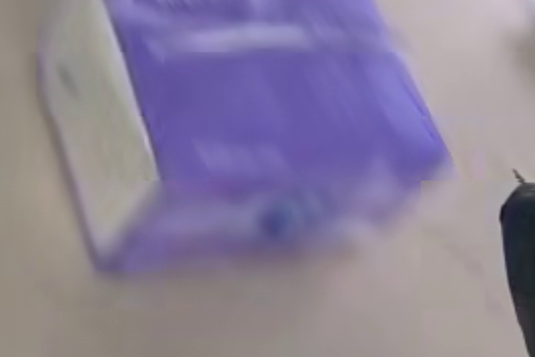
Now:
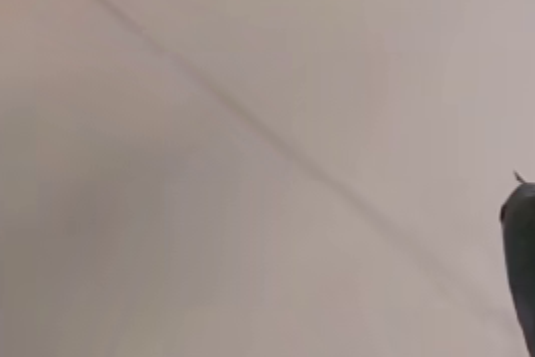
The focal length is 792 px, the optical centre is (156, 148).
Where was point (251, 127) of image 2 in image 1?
out of view
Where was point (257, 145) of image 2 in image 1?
out of view
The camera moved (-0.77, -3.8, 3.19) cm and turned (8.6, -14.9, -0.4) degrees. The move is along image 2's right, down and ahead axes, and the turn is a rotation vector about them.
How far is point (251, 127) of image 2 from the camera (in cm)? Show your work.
Match in image 1: out of view, so can't triangulate
Depth by eye ≈ 30.4 cm
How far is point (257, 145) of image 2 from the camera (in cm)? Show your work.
Match in image 1: out of view, so can't triangulate
Depth by eye ≈ 29.6 cm
